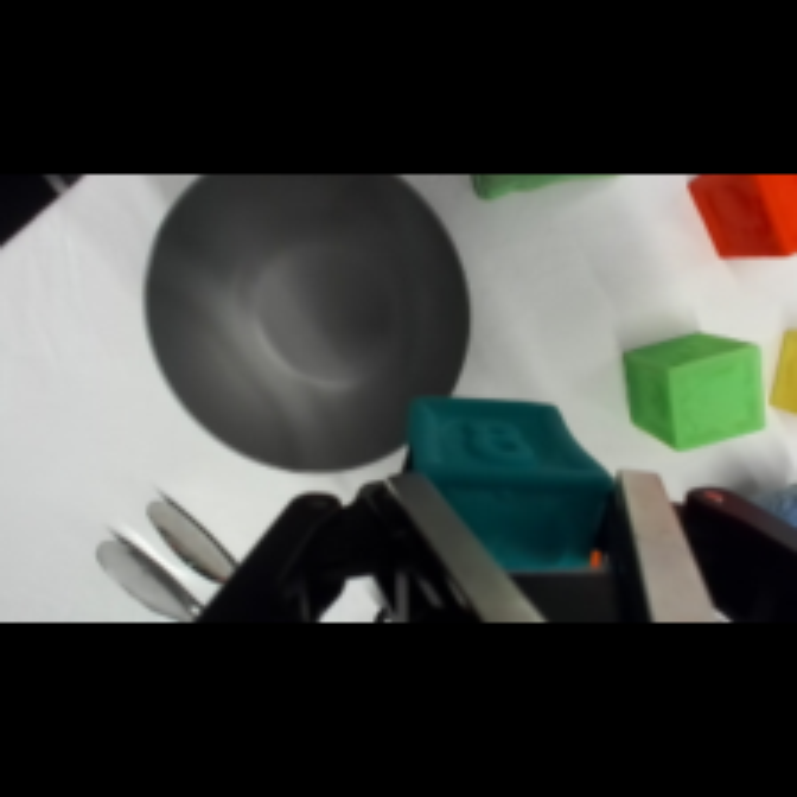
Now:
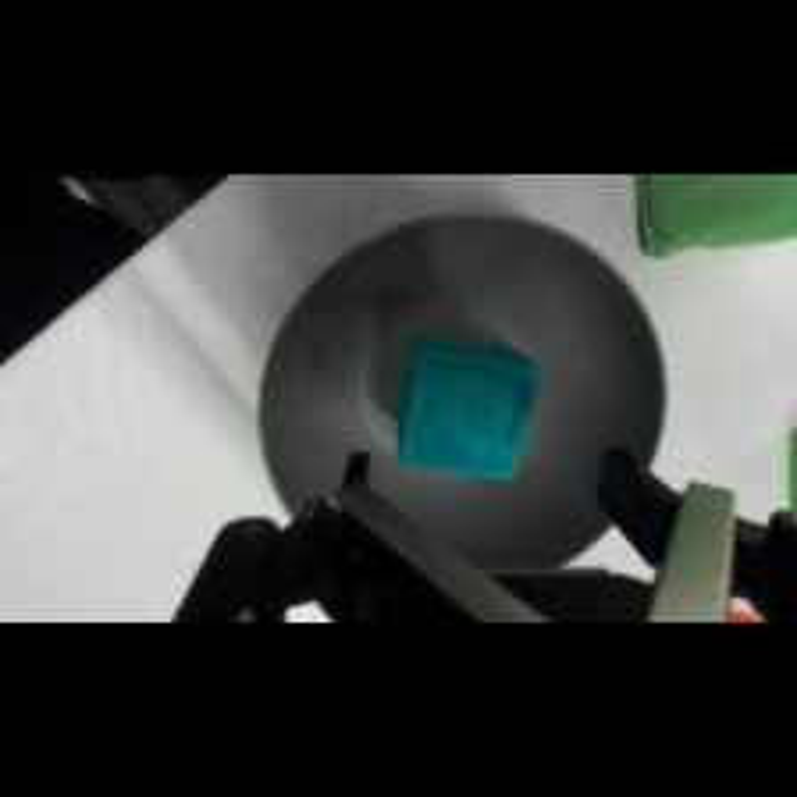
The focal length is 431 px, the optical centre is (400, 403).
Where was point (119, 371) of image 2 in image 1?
[48, 295]
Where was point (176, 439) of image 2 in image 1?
[98, 356]
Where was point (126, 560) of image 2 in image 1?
[57, 468]
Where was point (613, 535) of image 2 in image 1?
hidden
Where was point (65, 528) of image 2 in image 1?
[4, 437]
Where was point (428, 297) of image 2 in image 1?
[303, 231]
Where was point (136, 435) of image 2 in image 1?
[64, 352]
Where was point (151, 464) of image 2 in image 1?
[77, 379]
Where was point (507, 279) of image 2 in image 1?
[361, 214]
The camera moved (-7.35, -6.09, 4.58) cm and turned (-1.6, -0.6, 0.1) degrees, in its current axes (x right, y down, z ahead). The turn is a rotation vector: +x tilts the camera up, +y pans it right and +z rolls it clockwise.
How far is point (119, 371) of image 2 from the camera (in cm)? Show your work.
Match in image 1: (48, 295)
Lens distortion: small
Corrected for the turn = (48, 295) rotated by (1.6, 0.6, -0.1) degrees = (53, 284)
Disparity in y = 284 - 371 = -87 px
Pixels from centre = 284 - 403 = -119 px
Depth = (focal length * move down - pixels from centre * move ahead) / disparity = (431 * (-6.09) - (-119) * 4.58) / (-87) = (-2624.79 - (-545.02)) / (-87) = -2079.77 / (-87) = 23.9 cm
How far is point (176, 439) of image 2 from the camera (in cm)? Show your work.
Match in image 1: (98, 356)
Lens distortion: small
Corrected for the turn = (98, 356) rotated by (1.6, 0.6, -0.1) degrees = (104, 345)
Disparity in y = 345 - 439 = -94 px
Pixels from centre = 345 - 403 = -58 px
Depth = (focal length * move down - pixels from centre * move ahead) / disparity = (431 * (-6.09) - (-58) * 4.58) / (-94) = (-2624.79 - (-265.64)) / (-94) = -2359.15 / (-94) = 25.1 cm
